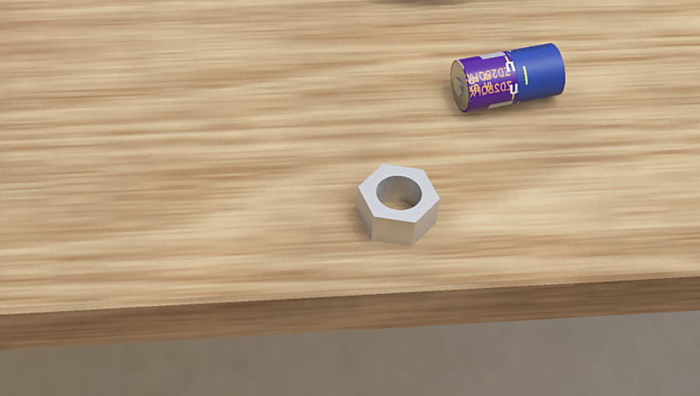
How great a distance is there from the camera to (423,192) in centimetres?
71.0

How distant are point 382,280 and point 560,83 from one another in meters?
0.143

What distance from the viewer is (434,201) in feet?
2.320

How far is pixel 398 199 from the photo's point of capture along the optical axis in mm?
728

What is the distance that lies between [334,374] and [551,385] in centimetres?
19.3

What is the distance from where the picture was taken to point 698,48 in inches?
31.91

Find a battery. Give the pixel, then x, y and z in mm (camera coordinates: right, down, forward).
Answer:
(508,77), at (75, -57, 755)

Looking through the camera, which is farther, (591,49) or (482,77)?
(591,49)

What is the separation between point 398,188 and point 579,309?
0.099 metres

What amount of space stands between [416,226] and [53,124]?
18.2cm

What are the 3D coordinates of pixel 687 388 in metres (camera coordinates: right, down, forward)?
(0.303, 0.171, 1.420)

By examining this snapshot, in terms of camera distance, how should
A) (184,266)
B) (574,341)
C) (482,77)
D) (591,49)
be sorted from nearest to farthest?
1. (184,266)
2. (482,77)
3. (591,49)
4. (574,341)

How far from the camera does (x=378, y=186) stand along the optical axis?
28.09 inches

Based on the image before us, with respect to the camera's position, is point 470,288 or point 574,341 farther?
point 574,341

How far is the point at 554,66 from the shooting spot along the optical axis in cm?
76.1

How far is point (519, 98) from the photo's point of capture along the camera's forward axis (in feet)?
2.503

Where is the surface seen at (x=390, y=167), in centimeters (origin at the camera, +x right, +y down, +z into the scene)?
(1.9, -1.4, 71.9)

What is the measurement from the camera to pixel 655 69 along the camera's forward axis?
79.8cm
